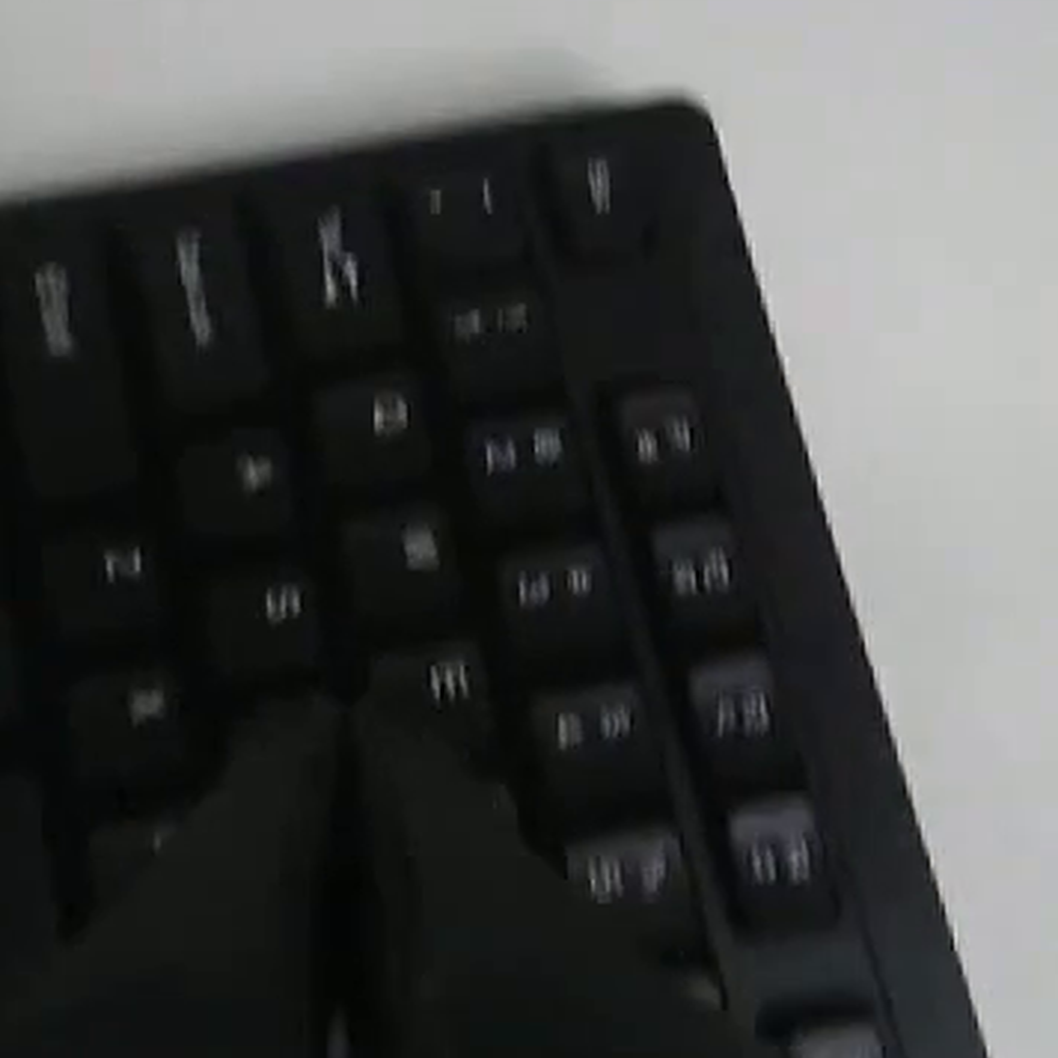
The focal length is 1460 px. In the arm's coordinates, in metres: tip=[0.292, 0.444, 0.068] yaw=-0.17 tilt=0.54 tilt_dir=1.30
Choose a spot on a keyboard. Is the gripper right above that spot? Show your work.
Keyboard: at (99, 471)
Where the gripper would land: (288, 815)
Error right in the picture: about -0.027 m
Error up in the picture: about 0.043 m
Picture right, in the arm's axes = (cos(yaw), sin(yaw)) = (cos(-0.17), sin(-0.17)) = (0.986, -0.169)
Picture up, in the arm's axes = (-sin(yaw), cos(yaw)) = (0.169, 0.986)
Move = error right * picture right + error up * picture up = -0.027 * (0.986, -0.169) + 0.043 * (0.169, 0.986) = (-0.019, 0.047) m
Target = tip + move = (0.292, 0.444) + (-0.019, 0.047) = (0.273, 0.491) m
Distance to move = sqrt((-0.019)^2 + 0.047^2) = 0.051 m
Lined up (within 0.02 m)? 0.051 >= 0.02, so no
